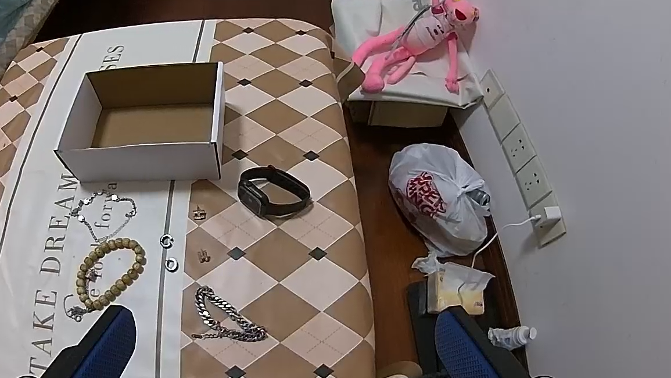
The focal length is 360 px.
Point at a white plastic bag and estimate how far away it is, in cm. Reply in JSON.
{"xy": [431, 181], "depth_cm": 71.9}
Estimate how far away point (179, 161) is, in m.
0.364
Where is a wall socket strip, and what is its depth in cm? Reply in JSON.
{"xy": [531, 179], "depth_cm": 65.7}
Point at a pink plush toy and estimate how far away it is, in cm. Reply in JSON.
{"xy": [454, 13], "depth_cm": 72.2}
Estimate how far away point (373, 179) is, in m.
0.936
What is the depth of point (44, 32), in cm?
116.3
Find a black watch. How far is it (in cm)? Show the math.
Pixel: (251, 195)
Endpoints: (237, 192), (309, 190)
Span in the image = √((309 - 237)² + (192 - 190)²) = 72 px
Physical span ≈ 7.7 cm
Depth = focal length · physical span / span in the image = 360 · 7.7 / 72 = 38.5 cm
